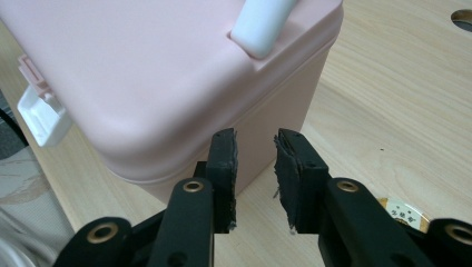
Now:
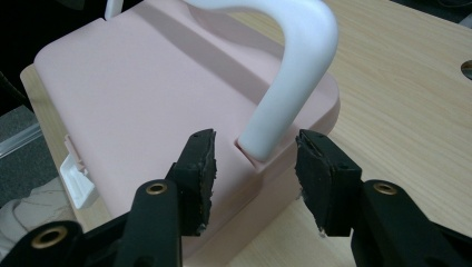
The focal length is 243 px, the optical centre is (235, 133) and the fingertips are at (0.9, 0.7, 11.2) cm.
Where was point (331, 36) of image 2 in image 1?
out of view
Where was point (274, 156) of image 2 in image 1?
[272, 54]
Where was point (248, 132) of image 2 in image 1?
[244, 20]
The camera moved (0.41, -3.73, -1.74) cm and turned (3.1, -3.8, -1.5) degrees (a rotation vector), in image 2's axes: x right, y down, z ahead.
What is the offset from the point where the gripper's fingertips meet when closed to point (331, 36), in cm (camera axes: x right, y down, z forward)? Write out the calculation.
Same point in image 1: out of view, so can't triangulate
Depth by eye ≈ 9.9 cm
Right of the camera = (x − centre x) × depth ÷ focal length = (331 − 235) × 9.9 ÷ 243 = 3.9 cm
Down from the camera = (y − centre y) × depth ÷ focal length = (36 − 133) × 9.9 ÷ 243 = -4.0 cm
Offset = (right, down, depth) − fingertips = (3.9, -4.0, 9.9) − (0.9, 0.7, 11.2) = (3.0, -4.7, -1.3) cm
If I closed now, would that point be between the fingertips? no
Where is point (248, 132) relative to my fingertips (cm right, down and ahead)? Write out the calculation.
Same point in image 1: (244, 20)
Lens distortion: small
Corrected for the turn = (244, 20) rotated by (-3.1, 3.8, 1.5) degrees = (263, 36)
Shift in y = 36 − 132 = -96 px
Pixels from centre = 36 − 133 = -97 px
Depth = (focal length × move down − pixels from centre × move ahead) ÷ shift = (243 × (-3.73) − (-97) × (-1.74)) ÷ (-96) = (-906.39 − 168.78) ÷ (-96) = -1075.17 ÷ (-96) = 11.2 cm
Right of the camera = (x − centre x) × depth ÷ focal length = (248 − 235) × 11.2 ÷ 243 = 0.6 cm
Down from the camera = (y − centre y) × depth ÷ focal length = (132 − 133) × 11.2 ÷ 243 = 0.0 cm
Offset = (right, down, depth) − fingertips = (0.6, 0.0, 11.2) − (0.9, 0.7, 11.2) = (-0.3, -0.7, 0.0) cm
If I closed now, would that point be between the fingertips? yes
